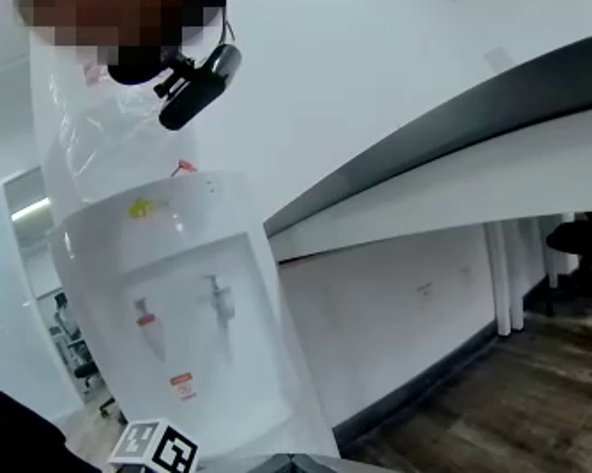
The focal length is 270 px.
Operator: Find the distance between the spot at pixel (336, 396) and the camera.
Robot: 71.8 cm.
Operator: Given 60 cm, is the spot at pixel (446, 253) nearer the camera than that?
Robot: Nope.
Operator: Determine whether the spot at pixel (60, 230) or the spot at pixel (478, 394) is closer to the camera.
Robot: The spot at pixel (60, 230).
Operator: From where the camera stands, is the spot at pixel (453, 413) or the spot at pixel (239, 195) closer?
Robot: The spot at pixel (239, 195).
